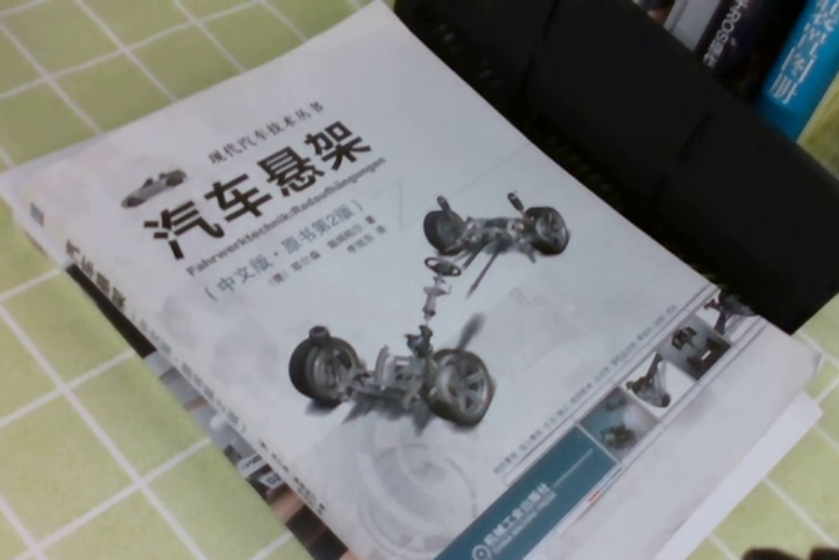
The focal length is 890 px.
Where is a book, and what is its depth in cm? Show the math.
Location: (591, 391)
Endpoints: (221, 84), (668, 544)
Size in the image = √((668 − 221)² + (544 − 84)²) = 641 px
Real size ≈ 26.4 cm
Depth = focal length × real size ÷ size in the image = 890 × 26.4 ÷ 641 = 36.7 cm
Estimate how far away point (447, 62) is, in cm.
44.4
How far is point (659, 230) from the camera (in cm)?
40.2
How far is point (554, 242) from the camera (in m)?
0.38
